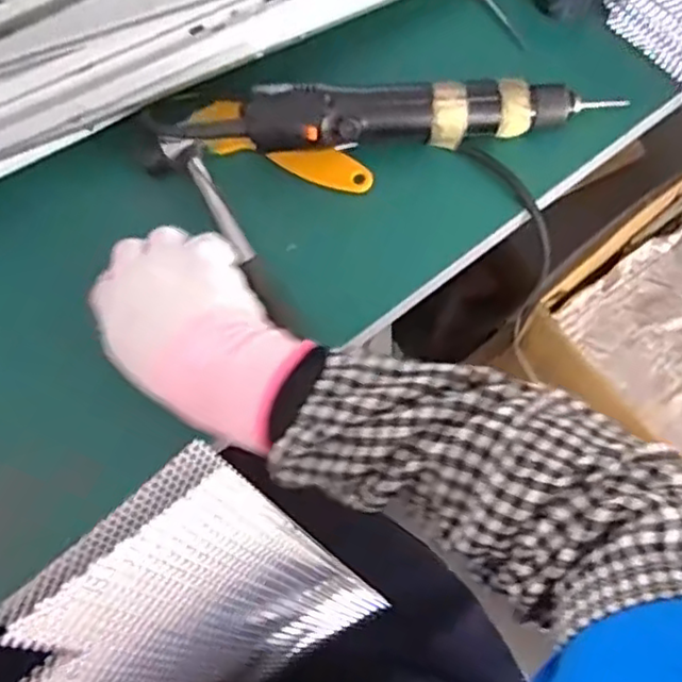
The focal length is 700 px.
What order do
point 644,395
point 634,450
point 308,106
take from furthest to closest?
point 644,395 > point 308,106 > point 634,450

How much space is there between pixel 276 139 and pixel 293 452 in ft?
0.759

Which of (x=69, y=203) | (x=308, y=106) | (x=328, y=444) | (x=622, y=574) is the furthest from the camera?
(x=69, y=203)

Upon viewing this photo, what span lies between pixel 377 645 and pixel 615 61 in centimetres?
46.8

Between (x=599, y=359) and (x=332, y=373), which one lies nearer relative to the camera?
(x=332, y=373)

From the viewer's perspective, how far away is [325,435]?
0.342 m

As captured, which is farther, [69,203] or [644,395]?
[644,395]

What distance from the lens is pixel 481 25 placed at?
0.567m

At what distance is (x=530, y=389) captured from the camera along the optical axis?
34.3 cm

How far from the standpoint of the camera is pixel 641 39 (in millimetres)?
523

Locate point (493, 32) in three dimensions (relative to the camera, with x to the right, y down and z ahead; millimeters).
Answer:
(117, -228, 567)

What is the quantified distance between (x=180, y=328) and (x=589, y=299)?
399 mm

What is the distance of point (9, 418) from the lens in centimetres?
58.5

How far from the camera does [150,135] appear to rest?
1.721ft

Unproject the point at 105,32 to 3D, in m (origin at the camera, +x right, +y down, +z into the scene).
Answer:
(-0.143, -0.184, 0.479)

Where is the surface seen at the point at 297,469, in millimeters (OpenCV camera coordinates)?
(-22, 67, 353)

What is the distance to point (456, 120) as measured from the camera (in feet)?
1.610

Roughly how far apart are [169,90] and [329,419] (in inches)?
10.90

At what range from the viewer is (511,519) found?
307mm

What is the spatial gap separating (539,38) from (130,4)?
291 mm

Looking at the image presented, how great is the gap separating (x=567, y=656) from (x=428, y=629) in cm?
25.0

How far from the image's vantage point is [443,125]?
49.0 cm

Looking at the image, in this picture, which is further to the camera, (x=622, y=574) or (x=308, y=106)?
(x=308, y=106)
